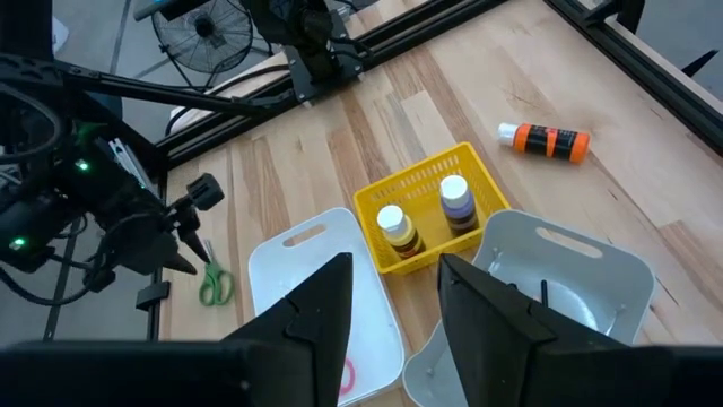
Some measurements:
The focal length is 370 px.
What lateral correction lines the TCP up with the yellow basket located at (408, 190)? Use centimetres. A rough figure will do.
5 centimetres to the right
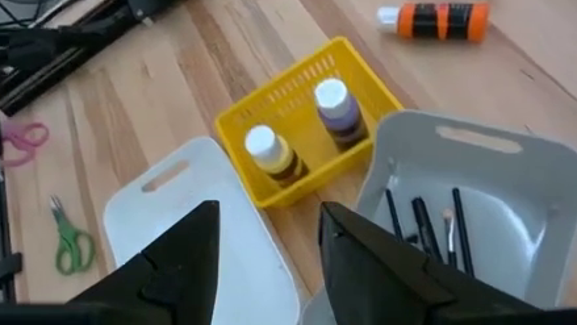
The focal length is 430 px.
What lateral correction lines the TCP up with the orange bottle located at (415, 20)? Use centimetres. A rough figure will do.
17 centimetres to the right
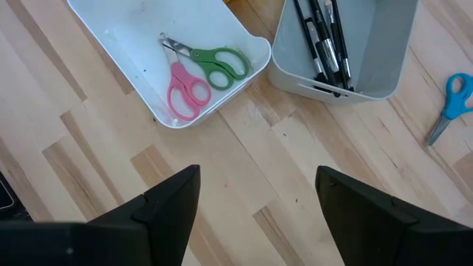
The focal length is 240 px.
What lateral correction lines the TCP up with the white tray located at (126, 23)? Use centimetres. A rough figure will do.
16 centimetres to the left
